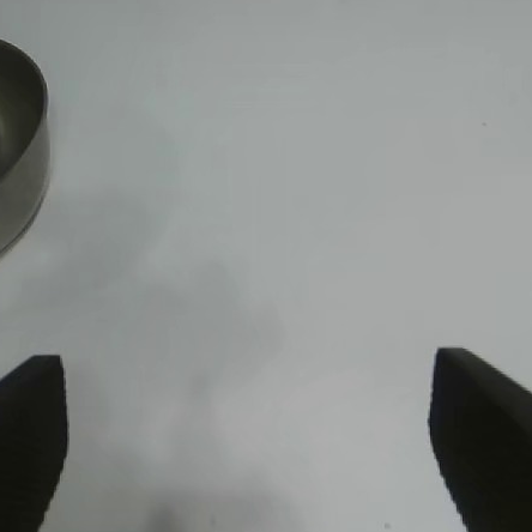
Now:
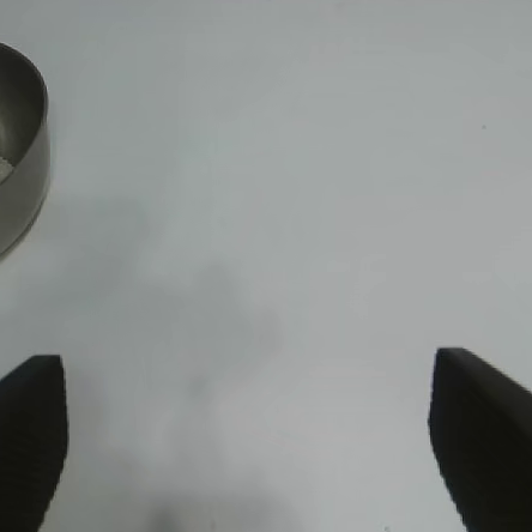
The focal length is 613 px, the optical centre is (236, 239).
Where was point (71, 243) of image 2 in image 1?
[71, 241]
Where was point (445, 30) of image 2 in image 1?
[445, 27]
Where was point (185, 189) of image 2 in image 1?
[185, 187]
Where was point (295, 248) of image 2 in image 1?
[295, 245]
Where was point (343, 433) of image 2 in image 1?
[343, 429]
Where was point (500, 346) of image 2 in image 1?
[500, 343]
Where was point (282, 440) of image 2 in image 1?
[282, 437]
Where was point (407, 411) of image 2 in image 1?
[407, 408]
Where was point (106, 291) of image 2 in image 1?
[105, 288]
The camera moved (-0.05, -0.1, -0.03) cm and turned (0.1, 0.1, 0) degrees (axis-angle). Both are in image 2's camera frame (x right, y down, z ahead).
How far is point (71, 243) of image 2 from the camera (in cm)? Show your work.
Same point in image 1: (71, 241)
Lens distortion: small
Corrected for the turn = (71, 241) rotated by (-0.1, -0.1, 0) degrees = (70, 242)
Disparity in x = 70 - 71 = -1 px, too small to triangulate
Depth ≈ 44.2 cm
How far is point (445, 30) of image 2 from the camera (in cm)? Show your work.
Same point in image 1: (445, 27)
Lens distortion: small
Corrected for the turn = (445, 27) rotated by (-0.1, -0.1, 0) degrees = (444, 28)
Disparity in y = 28 - 30 = -2 px, too small to triangulate
Depth ≈ 61.2 cm
